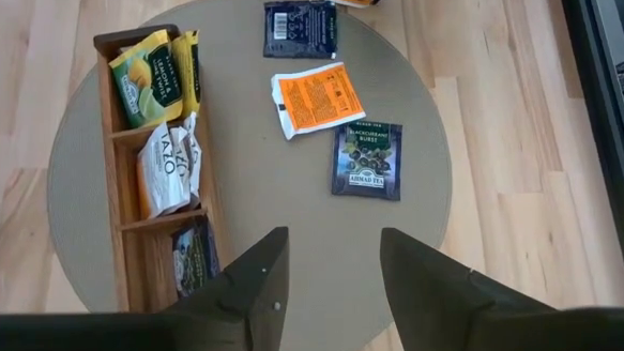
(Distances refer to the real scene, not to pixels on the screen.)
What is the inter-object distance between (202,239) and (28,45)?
0.298m

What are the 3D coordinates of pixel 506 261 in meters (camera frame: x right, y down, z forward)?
(0.178, 0.079, 0.315)

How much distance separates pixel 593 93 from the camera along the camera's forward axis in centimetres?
35.3

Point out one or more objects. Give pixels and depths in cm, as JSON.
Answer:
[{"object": "dark blackcurrant packet", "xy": [368, 158], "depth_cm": 32.7}, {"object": "wooden tray", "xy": [128, 183], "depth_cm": 28.7}, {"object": "dark blue packet", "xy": [300, 28], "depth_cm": 36.1}]

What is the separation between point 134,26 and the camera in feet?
1.184

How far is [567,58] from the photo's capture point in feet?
1.224

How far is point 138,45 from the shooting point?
27.3 cm

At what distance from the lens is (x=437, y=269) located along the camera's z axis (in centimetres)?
7.5

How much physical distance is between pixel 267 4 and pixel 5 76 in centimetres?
27.3

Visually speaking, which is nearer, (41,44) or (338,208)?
(338,208)

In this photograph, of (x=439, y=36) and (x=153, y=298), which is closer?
(x=153, y=298)

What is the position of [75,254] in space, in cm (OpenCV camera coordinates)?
(-21.0, 7.0, 30.0)

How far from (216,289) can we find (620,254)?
1.319 ft

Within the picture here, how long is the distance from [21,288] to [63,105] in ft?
0.568

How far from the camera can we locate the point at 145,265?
0.933ft

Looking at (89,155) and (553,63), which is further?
(553,63)

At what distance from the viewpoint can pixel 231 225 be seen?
0.312 meters

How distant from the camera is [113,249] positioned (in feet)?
0.837
